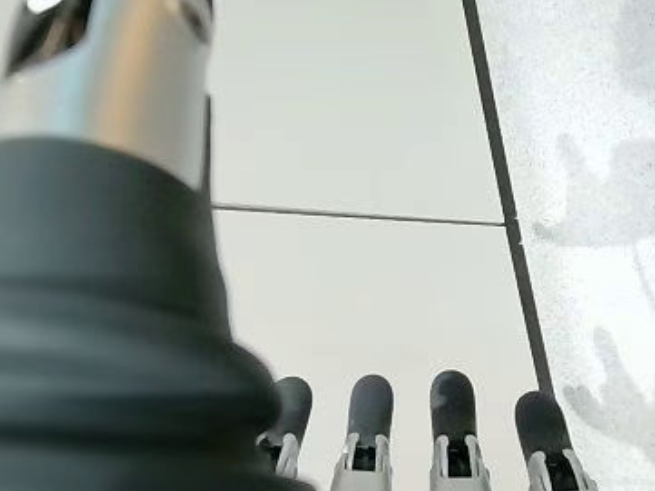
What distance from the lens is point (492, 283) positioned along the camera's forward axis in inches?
19.87

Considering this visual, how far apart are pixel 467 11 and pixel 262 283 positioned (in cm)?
42.5

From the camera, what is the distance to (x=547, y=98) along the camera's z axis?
640 millimetres

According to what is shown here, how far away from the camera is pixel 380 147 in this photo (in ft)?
1.354

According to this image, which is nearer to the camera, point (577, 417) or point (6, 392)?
point (6, 392)

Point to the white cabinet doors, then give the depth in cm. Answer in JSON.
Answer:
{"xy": [340, 64], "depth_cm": 39.8}

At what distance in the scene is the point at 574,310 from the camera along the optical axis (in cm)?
62.0

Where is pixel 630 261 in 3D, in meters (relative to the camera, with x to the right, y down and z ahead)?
(0.324, 0.017, 0.582)

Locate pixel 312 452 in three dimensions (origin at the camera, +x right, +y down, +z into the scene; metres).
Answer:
(-0.007, 0.109, 0.296)

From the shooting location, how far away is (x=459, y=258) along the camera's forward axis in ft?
1.536

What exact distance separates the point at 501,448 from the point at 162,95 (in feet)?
1.493

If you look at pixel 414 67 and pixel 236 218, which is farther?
pixel 414 67

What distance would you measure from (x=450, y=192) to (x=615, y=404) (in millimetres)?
326

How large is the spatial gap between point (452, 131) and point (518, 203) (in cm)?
19.4

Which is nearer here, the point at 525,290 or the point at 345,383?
the point at 345,383

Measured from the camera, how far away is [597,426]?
607mm

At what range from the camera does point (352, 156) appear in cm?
38.4

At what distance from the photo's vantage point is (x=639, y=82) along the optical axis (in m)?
0.576
